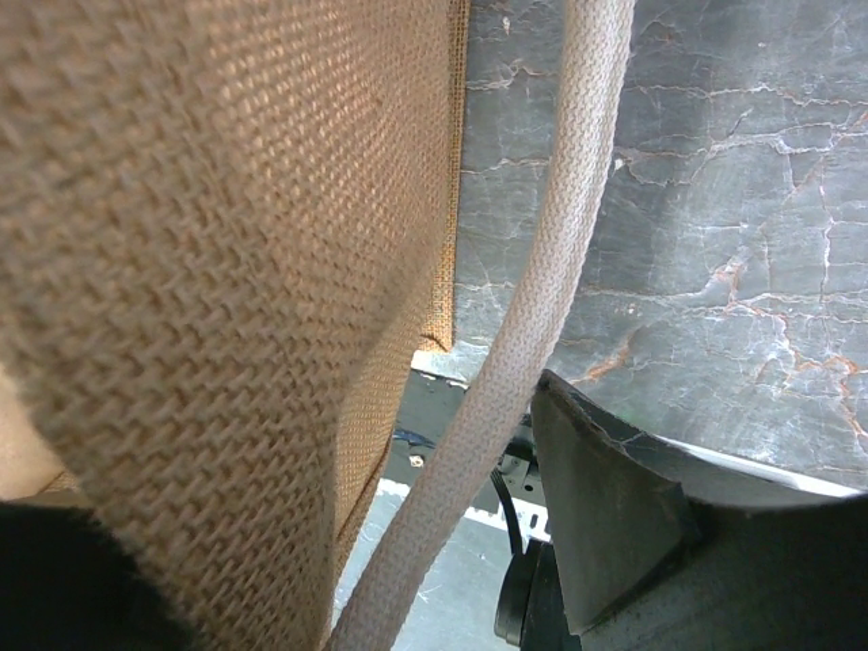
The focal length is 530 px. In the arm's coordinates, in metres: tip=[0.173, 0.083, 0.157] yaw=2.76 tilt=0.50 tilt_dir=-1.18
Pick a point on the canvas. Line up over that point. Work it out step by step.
Canvas: pixel (204, 271)
Spot straight below the gripper: (532, 220)
Error right in the image ≈ -0.003 m
Error up in the image ≈ 0.064 m (measured in the arm's xy plane; from this camera angle, the point appears below the landing spot)
Image right, in the arm's axes = (cos(yaw), sin(yaw)) = (cos(2.76), sin(2.76)) = (-0.928, 0.372)
Image up, in the arm's axes = (-sin(yaw), cos(yaw)) = (-0.372, -0.928)
Move = error right · image right + error up · image up = -0.003 · (-0.928, 0.372) + 0.064 · (-0.372, -0.928) = (-0.021, -0.061) m
Target = tip + move = (0.173, 0.083) + (-0.021, -0.061) = (0.152, 0.022) m
Distance to move = √((-0.021)² + (-0.061)²) = 0.065 m
Already lined up (within 0.02 m)? 0.065 ≥ 0.02, so no
